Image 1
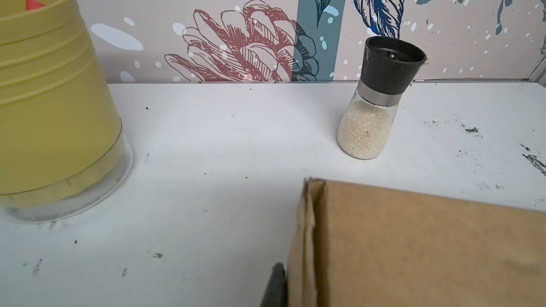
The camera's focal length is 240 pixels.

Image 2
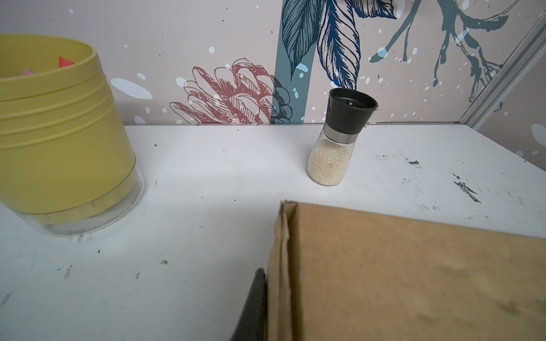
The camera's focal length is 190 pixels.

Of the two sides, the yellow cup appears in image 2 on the left.
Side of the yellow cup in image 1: left.
